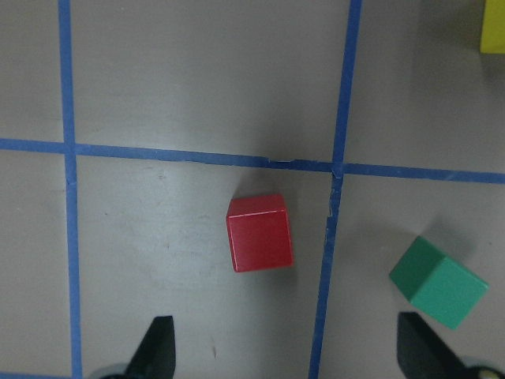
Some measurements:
Q1. How far sideways, vertically and forward or back is the red block at pixel (256, 220) from the tool tip (inches)? Format: JSON Use signs: + is left and down and forward.
A1. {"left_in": 0.5, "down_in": -0.8, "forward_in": 4.8}

Q2. How far sideways, vertically and forward or back is the yellow block at pixel (493, 27) from the tool tip (inches)? Format: JSON Positive means left and down and forward.
A2. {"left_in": -6.8, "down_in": -6.7, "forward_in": 5.7}

Q3. Give the depth of the green block at pixel (440, 287) relative to the camera. I need it in inches. Format: JSON
A3. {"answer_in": 11.7}

Q4. Compared with the jaws, is the green block at pixel (440, 287) on the left or the right? Format: JSON
A4. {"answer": "right"}

